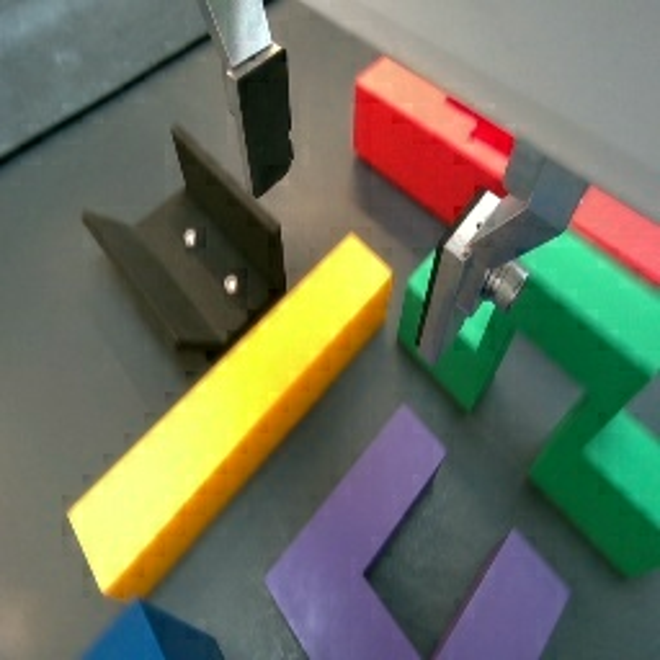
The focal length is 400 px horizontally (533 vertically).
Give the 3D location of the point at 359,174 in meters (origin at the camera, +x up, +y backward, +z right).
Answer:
(0.102, -0.352, 0.032)

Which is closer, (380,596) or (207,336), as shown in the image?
(380,596)

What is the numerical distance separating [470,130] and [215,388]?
0.224 m

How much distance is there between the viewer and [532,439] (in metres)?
0.245

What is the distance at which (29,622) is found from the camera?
0.206 metres

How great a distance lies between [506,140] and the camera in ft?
1.056

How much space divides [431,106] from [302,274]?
136 millimetres

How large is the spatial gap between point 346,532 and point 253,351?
0.090m

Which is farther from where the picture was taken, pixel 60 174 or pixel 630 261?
pixel 60 174

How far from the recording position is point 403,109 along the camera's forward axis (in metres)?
0.302

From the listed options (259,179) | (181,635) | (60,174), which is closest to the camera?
(181,635)

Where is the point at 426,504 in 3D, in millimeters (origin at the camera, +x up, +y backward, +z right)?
(-75, -229, 59)

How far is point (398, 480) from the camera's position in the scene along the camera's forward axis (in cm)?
20.5

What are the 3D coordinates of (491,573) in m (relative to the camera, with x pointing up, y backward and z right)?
(-0.085, -0.186, 0.078)

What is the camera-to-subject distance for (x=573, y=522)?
222 millimetres

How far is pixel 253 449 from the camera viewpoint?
0.737 ft

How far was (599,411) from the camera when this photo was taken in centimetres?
17.6

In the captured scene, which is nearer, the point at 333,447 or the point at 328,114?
the point at 333,447

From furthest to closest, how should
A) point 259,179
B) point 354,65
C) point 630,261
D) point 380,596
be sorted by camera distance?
point 354,65 → point 630,261 → point 380,596 → point 259,179

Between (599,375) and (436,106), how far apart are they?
197mm

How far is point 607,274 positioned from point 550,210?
101mm

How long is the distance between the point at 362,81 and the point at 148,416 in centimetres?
24.6

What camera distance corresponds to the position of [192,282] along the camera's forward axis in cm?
29.3
